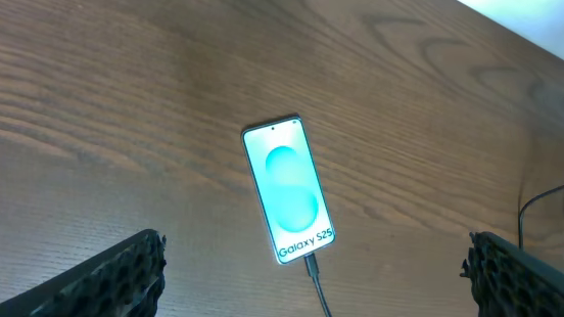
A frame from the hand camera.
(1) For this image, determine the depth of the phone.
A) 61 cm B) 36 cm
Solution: B
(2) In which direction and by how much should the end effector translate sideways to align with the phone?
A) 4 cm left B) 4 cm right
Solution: A
